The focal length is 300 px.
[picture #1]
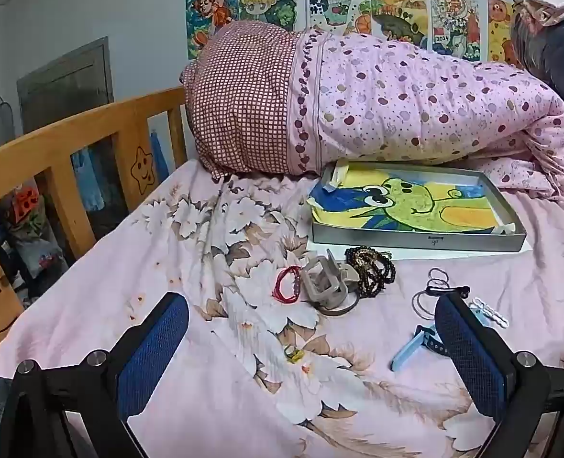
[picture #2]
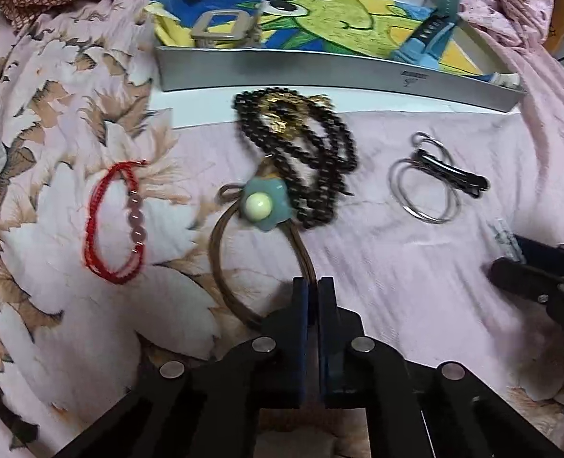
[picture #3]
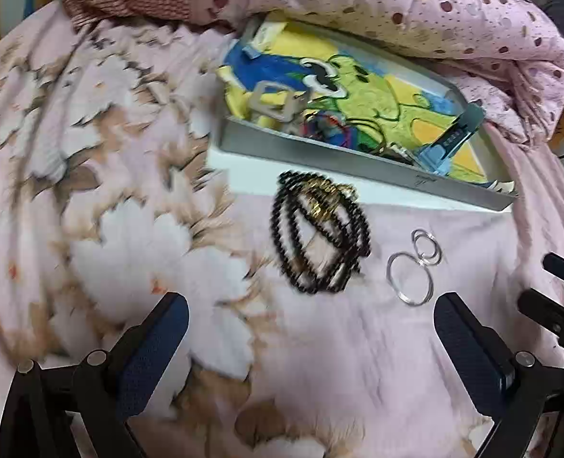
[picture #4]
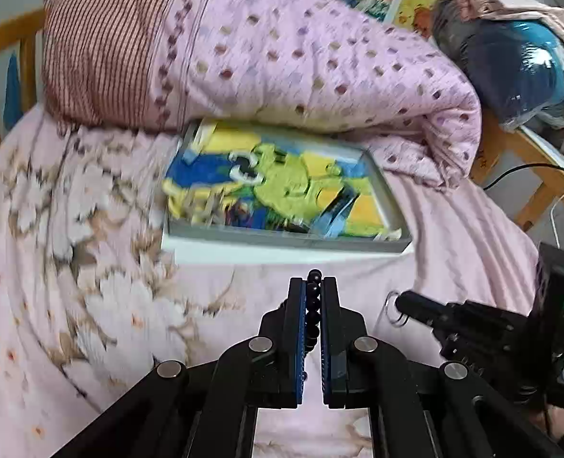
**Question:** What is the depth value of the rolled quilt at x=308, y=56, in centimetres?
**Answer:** 41.9 cm

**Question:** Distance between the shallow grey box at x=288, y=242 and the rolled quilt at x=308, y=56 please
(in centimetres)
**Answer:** 30.2 cm

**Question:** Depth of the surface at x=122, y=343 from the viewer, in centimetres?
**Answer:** 23.8 cm

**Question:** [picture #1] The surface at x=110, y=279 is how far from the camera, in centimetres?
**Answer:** 34.4 cm

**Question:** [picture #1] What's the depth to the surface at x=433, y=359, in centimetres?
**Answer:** 24.1 cm

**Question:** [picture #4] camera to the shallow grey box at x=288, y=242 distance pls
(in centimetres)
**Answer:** 37.3 cm

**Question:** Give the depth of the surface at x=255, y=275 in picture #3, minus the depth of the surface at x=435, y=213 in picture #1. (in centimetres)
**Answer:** -29.7 cm

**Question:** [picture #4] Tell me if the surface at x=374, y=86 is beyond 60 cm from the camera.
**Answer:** no

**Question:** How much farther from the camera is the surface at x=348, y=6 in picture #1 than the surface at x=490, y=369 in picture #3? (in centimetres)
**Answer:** 88.4 cm

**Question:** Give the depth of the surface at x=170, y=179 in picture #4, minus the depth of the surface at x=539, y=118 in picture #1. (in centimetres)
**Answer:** -6.4 cm

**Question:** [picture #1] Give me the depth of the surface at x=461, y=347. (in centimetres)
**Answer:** 7.8 cm

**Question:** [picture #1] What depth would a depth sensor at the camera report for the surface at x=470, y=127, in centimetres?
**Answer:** 46.0 cm

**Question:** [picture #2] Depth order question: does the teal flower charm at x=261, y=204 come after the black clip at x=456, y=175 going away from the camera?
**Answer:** no

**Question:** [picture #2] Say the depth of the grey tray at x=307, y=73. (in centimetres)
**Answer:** 17.8 cm

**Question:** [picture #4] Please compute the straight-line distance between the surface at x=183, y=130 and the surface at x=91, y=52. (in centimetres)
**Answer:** 21.9 cm

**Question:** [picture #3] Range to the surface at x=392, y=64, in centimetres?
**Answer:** 37.7 cm

